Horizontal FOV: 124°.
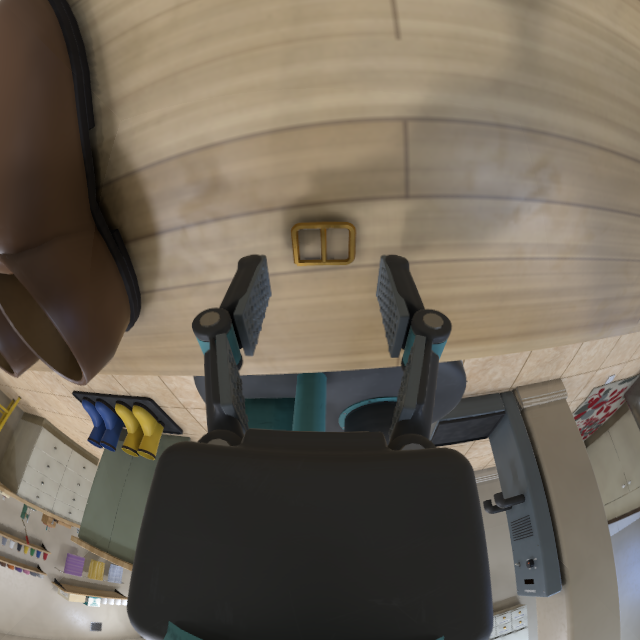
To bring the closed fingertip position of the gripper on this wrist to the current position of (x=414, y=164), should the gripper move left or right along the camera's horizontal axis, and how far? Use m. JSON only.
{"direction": "right", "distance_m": 0.046}

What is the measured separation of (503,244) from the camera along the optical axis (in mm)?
156

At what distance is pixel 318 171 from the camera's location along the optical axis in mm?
135

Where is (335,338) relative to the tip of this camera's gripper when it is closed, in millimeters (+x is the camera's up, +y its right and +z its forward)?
(-28, 10, 82)

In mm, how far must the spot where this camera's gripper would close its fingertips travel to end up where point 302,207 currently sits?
49

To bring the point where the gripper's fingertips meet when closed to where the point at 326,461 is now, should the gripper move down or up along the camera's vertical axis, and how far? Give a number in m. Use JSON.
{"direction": "down", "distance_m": 0.042}

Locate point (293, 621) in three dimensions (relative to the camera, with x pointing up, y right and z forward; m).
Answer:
(-0.049, -0.004, 0.030)

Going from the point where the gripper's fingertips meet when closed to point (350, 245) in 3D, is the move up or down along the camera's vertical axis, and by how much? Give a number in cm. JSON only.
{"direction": "up", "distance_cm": 2.7}

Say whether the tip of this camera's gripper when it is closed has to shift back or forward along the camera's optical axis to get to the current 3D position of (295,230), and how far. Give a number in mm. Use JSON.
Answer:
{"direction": "forward", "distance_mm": 19}

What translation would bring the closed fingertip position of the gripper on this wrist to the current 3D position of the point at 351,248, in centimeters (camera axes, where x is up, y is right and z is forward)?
(2.6, 1.6, 2.6)

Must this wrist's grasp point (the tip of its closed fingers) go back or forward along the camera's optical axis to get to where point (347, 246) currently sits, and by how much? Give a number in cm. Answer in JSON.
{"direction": "forward", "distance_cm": 2.9}

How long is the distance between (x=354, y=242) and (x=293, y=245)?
34 millimetres

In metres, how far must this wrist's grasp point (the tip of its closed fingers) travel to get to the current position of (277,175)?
0.064

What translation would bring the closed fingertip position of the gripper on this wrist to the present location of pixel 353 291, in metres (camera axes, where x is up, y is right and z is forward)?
(0.004, 0.020, 0.052)

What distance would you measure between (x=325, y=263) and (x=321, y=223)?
0.025 meters

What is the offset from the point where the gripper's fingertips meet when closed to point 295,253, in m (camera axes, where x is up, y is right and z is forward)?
(0.024, -0.015, 0.029)

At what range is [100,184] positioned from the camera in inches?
5.22

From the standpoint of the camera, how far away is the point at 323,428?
0.405 meters

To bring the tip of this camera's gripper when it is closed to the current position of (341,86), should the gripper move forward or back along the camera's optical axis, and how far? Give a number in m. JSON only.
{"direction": "back", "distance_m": 0.031}

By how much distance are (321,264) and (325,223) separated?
0.085ft
